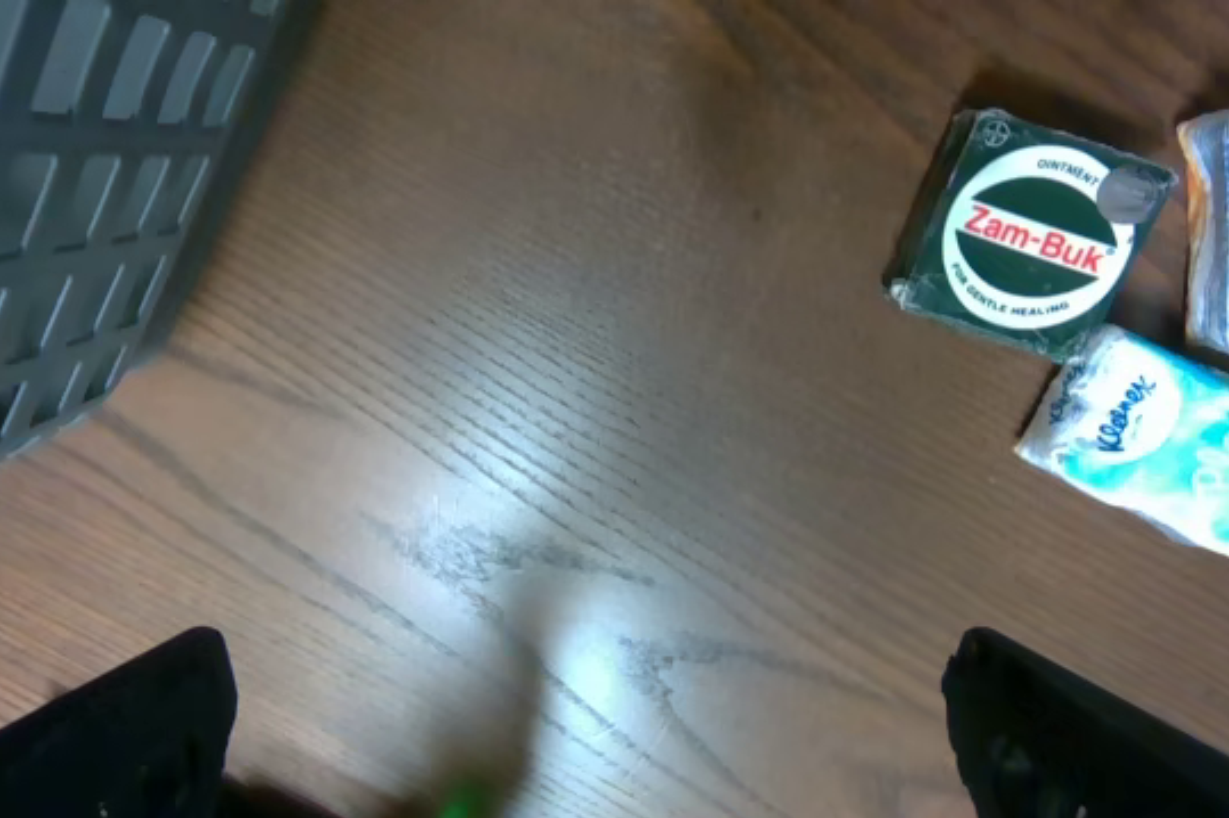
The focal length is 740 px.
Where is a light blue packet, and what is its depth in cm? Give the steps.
Pixel: (1166, 436)
Edge pixels: (1137, 513), (1210, 369)
Apparent size = √((1210 − 1137)² + (513 − 369)²) = 161 px
True size ≈ 5.0 cm
Depth = focal length × true size / apparent size = 740 × 5.0 / 161 = 23.0 cm
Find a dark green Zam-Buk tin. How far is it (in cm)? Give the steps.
Pixel: (1040, 203)
Edge pixels: (996, 337), (1066, 132)
Apparent size = √((1066 − 996)² + (337 − 132)²) = 217 px
True size ≈ 6.4 cm
Depth = focal length × true size / apparent size = 740 × 6.4 / 217 = 21.8 cm
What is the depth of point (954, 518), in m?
0.279
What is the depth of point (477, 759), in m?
0.338
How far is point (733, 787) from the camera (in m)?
0.323
